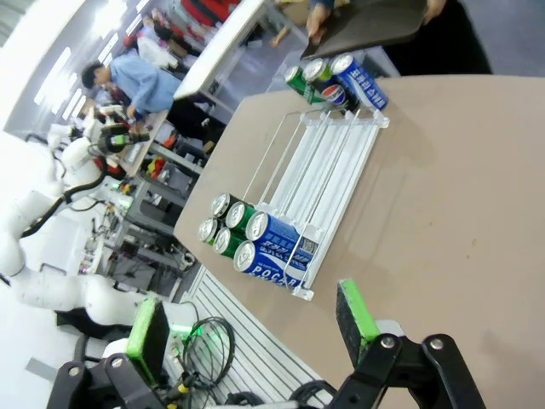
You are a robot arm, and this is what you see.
Question: Out of the point at 69,152 and the point at 341,80, which is closer in?
1) the point at 341,80
2) the point at 69,152
Answer: 1) the point at 341,80

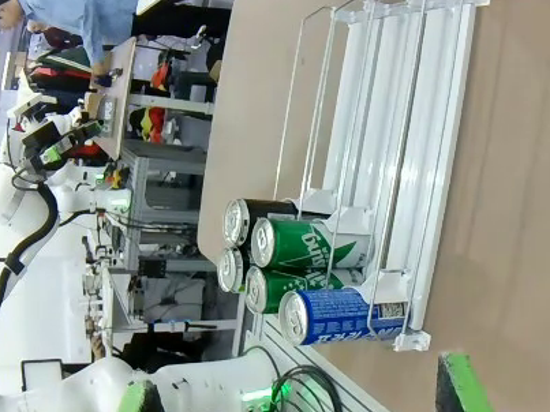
Question: Out of the point at 157,208 and the point at 68,14, which is closer in?
1) the point at 157,208
2) the point at 68,14
Answer: 2) the point at 68,14

